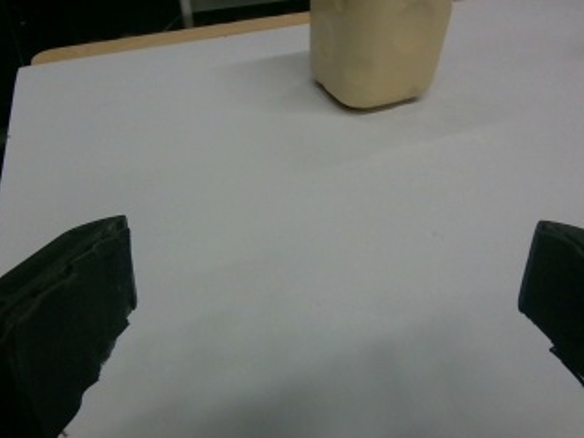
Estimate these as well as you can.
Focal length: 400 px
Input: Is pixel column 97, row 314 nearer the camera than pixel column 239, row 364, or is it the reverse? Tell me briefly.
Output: Pixel column 97, row 314.
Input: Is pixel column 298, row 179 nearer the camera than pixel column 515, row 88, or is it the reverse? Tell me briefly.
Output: Pixel column 298, row 179.
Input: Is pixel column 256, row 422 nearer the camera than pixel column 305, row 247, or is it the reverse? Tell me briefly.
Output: Pixel column 256, row 422.
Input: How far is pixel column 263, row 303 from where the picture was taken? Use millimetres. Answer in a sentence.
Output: I'd say 188 millimeters.
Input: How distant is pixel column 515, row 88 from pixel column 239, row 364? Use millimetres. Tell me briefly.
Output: Roughly 327 millimeters.
